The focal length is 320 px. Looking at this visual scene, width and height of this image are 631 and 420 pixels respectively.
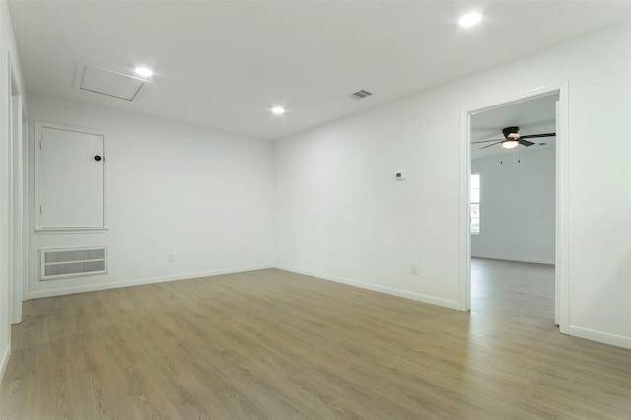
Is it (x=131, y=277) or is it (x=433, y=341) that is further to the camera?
(x=131, y=277)

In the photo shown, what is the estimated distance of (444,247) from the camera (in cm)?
373

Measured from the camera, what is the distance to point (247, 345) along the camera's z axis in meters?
2.60

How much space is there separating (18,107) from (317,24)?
9.71 ft

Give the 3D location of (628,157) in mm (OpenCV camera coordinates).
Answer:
(2526, -426, 2545)

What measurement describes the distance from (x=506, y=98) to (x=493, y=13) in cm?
105

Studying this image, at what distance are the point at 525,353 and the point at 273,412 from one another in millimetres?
1991

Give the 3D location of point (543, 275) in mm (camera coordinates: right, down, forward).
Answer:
(4226, 1214, 5840)

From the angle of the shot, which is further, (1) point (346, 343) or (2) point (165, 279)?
(2) point (165, 279)

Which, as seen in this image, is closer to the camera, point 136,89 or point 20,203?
point 20,203

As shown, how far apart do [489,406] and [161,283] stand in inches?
186

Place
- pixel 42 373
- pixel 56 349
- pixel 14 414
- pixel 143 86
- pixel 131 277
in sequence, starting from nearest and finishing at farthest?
pixel 14 414
pixel 42 373
pixel 56 349
pixel 143 86
pixel 131 277

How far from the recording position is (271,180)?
6.60 metres

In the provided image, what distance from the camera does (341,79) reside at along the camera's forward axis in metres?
3.66

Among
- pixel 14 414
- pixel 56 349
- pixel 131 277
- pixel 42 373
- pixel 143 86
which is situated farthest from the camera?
pixel 131 277

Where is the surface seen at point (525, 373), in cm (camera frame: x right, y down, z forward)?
(141, 110, 212)

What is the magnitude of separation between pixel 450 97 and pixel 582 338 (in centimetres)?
273

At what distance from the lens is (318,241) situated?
219 inches

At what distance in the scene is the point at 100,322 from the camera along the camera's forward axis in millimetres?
3168

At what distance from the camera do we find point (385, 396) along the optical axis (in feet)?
6.04

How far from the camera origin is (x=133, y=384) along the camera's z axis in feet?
6.56

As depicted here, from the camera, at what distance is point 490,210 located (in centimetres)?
855

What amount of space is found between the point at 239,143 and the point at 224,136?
0.31m
